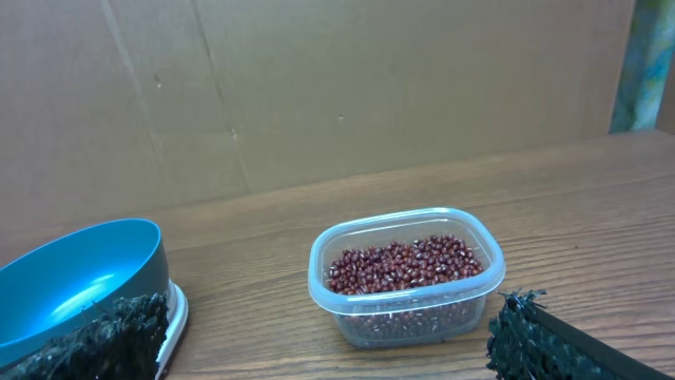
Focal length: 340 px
<question>Is the bowl seen at (418, 316) farther from the camera than the blue scoop, or is it the other way around?
1) the blue scoop 2) the bowl</question>
<answer>1) the blue scoop</answer>
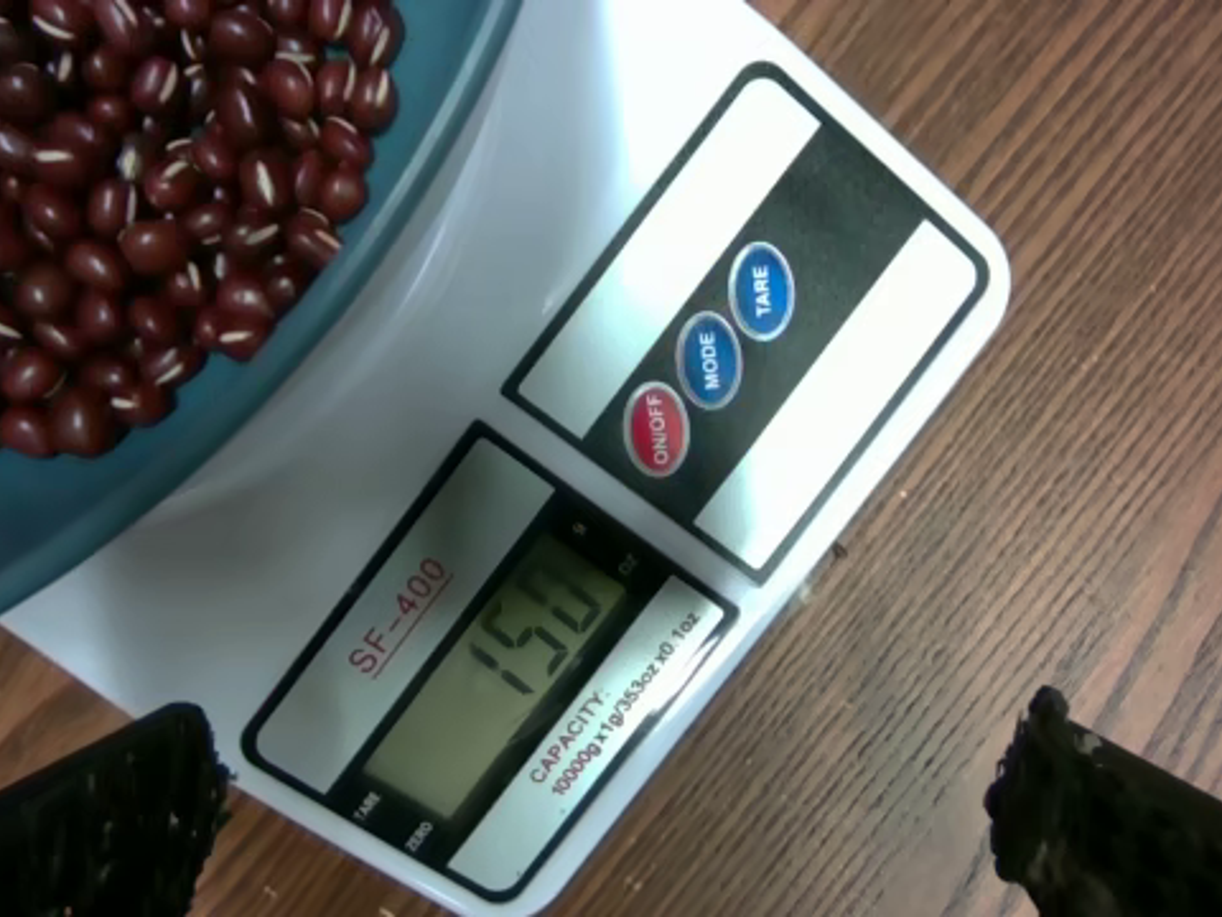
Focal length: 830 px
<question>Is the display seen at (553, 602) farther from the camera than the bowl, or is it the other way around?
1) the display 2) the bowl</question>
<answer>1) the display</answer>
